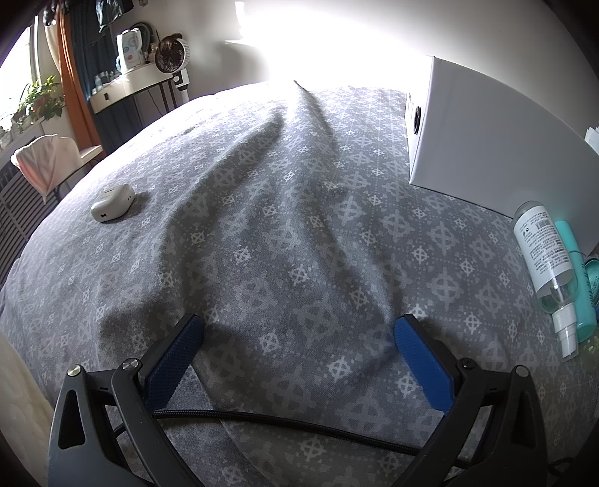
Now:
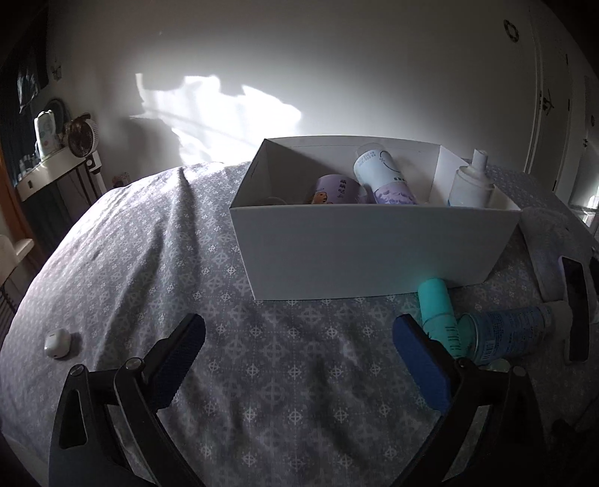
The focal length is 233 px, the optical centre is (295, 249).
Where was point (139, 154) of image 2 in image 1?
[232, 77]
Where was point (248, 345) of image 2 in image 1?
[412, 224]
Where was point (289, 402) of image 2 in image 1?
[464, 303]
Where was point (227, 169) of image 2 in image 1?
[349, 86]
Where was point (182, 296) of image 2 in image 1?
[321, 160]
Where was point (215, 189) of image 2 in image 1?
[339, 97]
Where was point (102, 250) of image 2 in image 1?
[198, 127]
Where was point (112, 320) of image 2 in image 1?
[208, 174]
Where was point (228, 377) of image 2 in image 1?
[388, 255]
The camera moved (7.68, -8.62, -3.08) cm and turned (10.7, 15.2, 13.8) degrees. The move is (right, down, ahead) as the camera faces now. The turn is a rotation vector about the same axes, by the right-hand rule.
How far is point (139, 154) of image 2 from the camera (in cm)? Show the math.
In image 1: (232, 77)
Lens distortion: too large to triangulate
Depth by eye ≈ 101.5 cm
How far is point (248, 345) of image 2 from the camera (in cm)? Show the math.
In image 1: (412, 224)
Lens distortion: too large to triangulate
Depth by eye ≈ 18.8 cm
